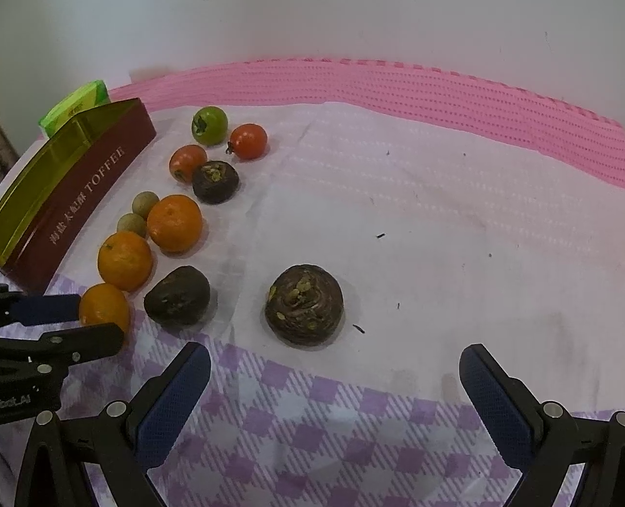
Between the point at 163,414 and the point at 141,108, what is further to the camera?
the point at 141,108

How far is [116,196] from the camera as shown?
244 mm

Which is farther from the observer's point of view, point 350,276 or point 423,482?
point 350,276

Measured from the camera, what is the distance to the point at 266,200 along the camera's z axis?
0.21 m

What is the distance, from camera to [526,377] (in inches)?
5.00

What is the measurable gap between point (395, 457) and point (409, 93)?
1.128 ft

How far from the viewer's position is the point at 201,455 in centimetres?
12.1

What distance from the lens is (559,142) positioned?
241 mm

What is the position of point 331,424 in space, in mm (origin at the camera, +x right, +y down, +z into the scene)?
(8, 84, 130)

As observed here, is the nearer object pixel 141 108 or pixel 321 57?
pixel 141 108

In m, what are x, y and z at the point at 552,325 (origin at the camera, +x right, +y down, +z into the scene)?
(0.150, 0.045, 0.139)

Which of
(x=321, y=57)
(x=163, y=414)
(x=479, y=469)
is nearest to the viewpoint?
(x=163, y=414)

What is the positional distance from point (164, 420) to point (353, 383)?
96 mm

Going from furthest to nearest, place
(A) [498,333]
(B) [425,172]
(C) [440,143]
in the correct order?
(C) [440,143] → (B) [425,172] → (A) [498,333]

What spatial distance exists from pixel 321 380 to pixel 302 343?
0.071 feet

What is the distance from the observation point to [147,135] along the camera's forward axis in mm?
282

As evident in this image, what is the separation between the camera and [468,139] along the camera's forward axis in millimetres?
244

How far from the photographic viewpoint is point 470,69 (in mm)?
319

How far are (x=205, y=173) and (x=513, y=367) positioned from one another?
24.3 centimetres

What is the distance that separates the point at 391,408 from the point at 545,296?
124 millimetres

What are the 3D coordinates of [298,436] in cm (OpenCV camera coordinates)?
(-0.9, 9.0, 12.7)

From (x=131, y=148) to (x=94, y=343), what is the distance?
0.752 feet

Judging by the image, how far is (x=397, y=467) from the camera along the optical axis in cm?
11.4
